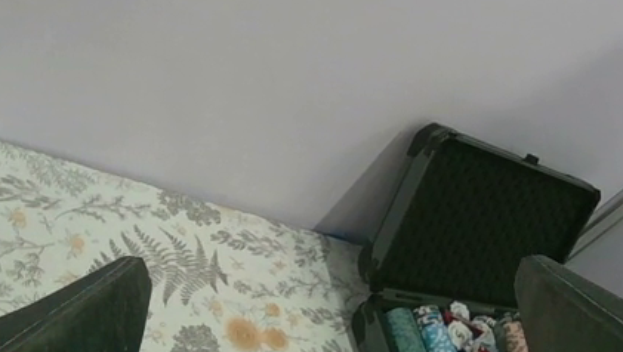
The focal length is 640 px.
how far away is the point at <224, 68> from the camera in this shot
around 65 cm
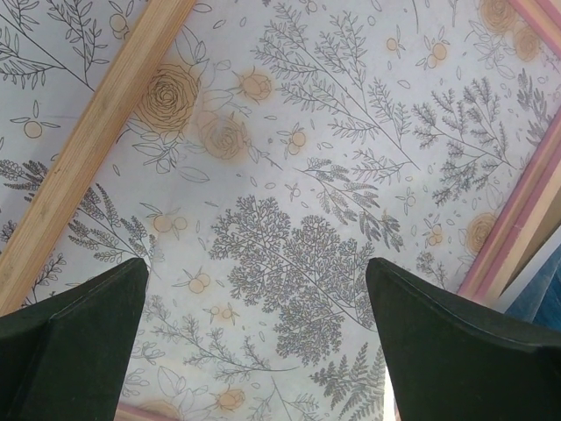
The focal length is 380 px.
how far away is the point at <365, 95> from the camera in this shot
around 27 cm
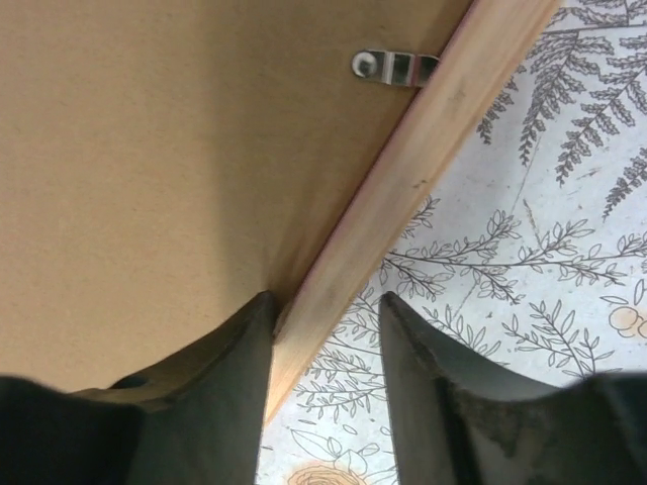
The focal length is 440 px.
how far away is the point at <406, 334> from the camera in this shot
around 10 cm
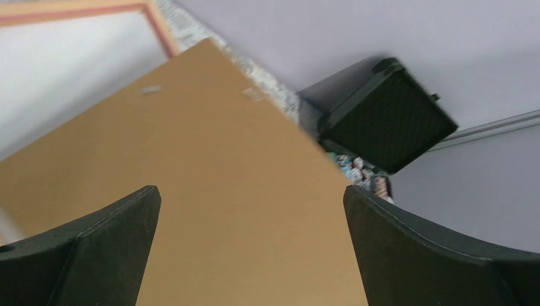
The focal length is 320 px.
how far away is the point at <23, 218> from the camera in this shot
around 28 cm
